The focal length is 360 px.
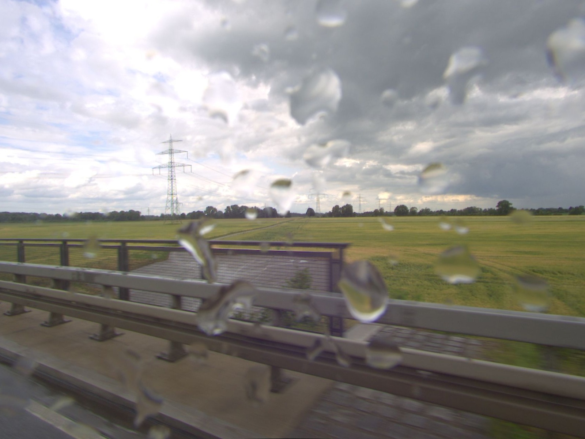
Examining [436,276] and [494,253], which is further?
[494,253]

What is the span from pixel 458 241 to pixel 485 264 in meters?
30.7

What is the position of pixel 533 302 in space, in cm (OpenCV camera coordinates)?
(1360, 453, 2040)

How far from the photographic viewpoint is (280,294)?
28.4 meters

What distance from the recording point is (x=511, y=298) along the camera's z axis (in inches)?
840

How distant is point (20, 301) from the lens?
5.18m

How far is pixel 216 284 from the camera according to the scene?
4.88 m

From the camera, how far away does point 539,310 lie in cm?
1914

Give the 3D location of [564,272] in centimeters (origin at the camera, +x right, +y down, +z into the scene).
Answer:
(2349, 444, 3127)

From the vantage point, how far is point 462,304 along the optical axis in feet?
66.5

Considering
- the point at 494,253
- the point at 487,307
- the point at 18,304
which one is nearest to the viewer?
the point at 18,304

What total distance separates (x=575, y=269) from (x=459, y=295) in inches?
720

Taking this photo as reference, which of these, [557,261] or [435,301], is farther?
[557,261]

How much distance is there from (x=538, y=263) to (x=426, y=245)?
852 inches

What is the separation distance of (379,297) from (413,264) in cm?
1757

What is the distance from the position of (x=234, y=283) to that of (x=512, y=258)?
4511cm

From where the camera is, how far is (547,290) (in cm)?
2362

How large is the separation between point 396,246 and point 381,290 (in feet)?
117

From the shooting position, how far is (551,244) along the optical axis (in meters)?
57.4

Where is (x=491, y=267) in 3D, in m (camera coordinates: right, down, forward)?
(19.43, 4.52, 35.32)

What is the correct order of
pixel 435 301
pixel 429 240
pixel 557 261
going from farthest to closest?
pixel 429 240 → pixel 557 261 → pixel 435 301

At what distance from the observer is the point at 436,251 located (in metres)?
49.8
